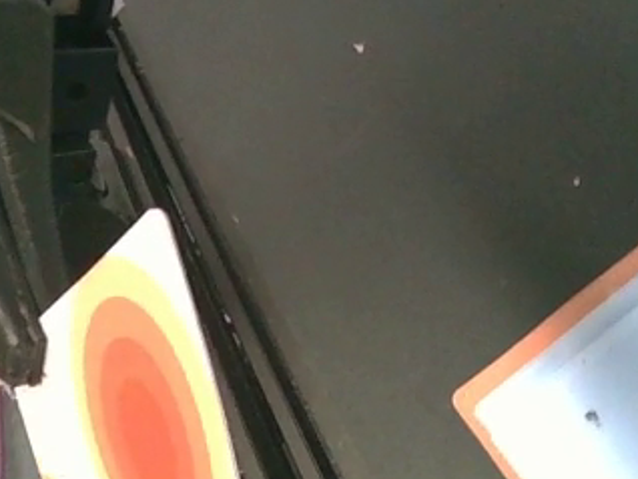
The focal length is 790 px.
What depth would a depth sensor at the camera report for the spot at pixel (x=137, y=41)? Report lengths in inches. Roughly is fine. -> 23 in
Which is farther from the spot the photo was taken from, the spot at pixel (x=209, y=313) or the spot at pixel (x=622, y=231)? -> the spot at pixel (x=209, y=313)
Which is more close to camera, the spot at pixel (x=350, y=463) or the spot at pixel (x=251, y=211)? -> the spot at pixel (x=350, y=463)
Next: the spot at pixel (x=488, y=251) or the spot at pixel (x=618, y=449), which is closer to the camera? -> the spot at pixel (x=618, y=449)
